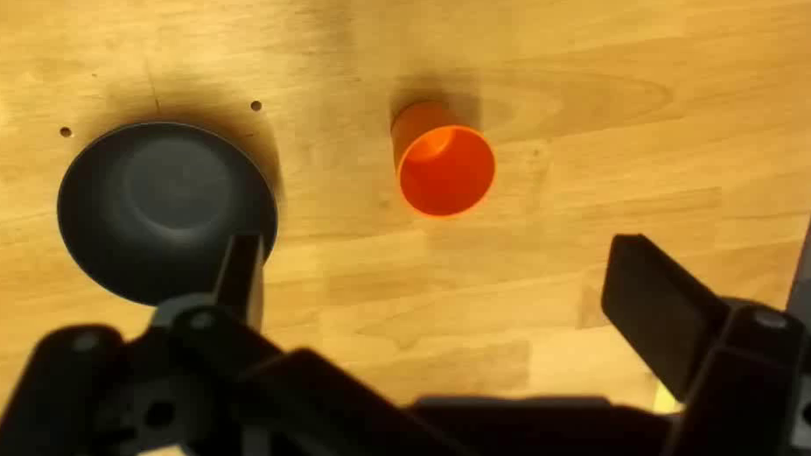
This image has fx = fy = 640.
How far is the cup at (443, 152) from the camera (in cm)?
52.9
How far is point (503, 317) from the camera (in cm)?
66.3
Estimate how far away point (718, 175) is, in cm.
60.2
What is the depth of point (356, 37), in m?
0.52
